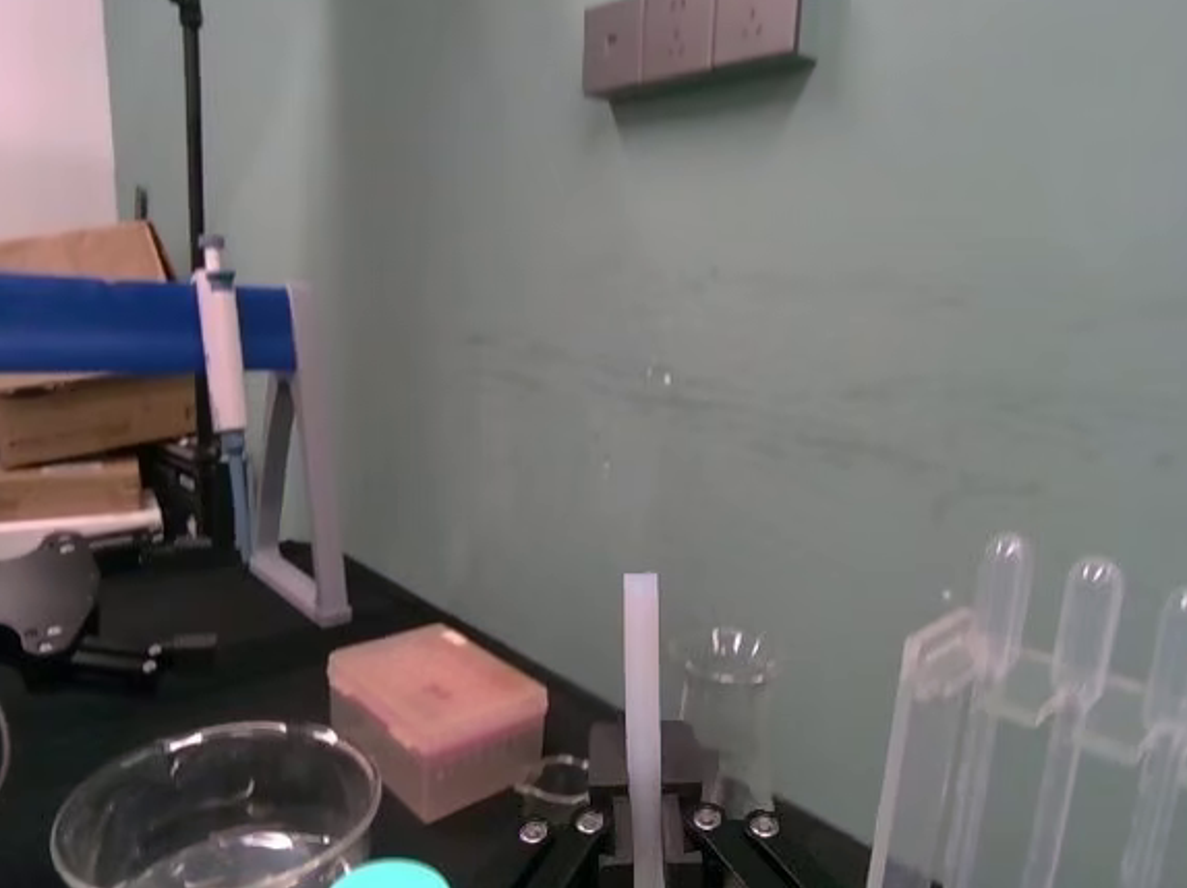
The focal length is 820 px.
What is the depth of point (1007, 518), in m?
0.627
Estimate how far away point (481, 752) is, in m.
0.448
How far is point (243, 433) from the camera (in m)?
0.612
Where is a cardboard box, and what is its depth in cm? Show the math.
Pixel: (79, 487)
Endpoints: (46, 467), (50, 516)
Size in the image = sqrt((50 - 46)^2 + (516 - 467)^2) = 49 px
Actual size: about 9.9 cm
Distance from the camera = focal length * actual size / size in the image = 820 * 9.9 / 49 = 165.7 cm
